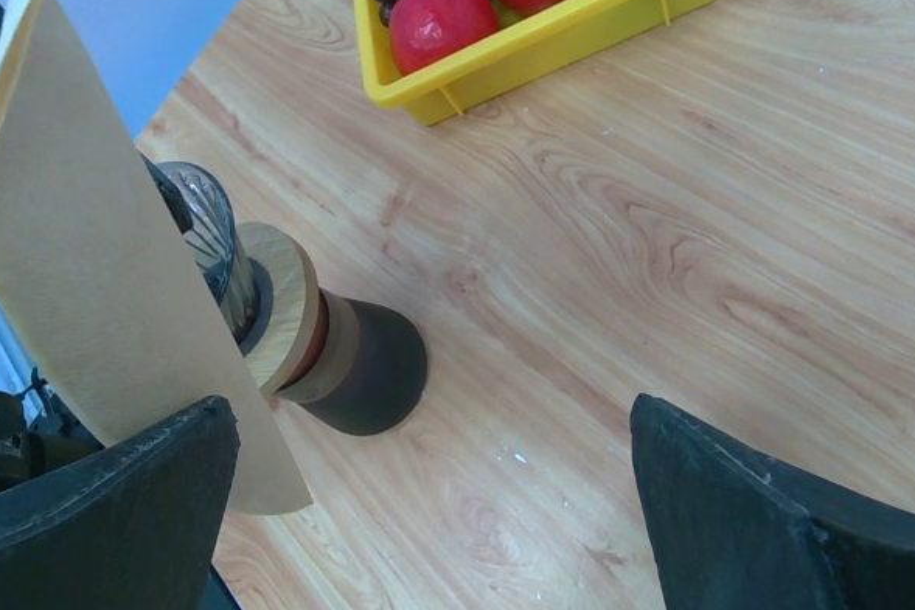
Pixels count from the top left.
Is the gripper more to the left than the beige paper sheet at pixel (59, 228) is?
no
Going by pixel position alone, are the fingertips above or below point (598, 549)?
above
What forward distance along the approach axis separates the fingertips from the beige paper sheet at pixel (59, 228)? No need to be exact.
about 9 millimeters
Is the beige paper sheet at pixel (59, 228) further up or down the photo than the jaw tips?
up
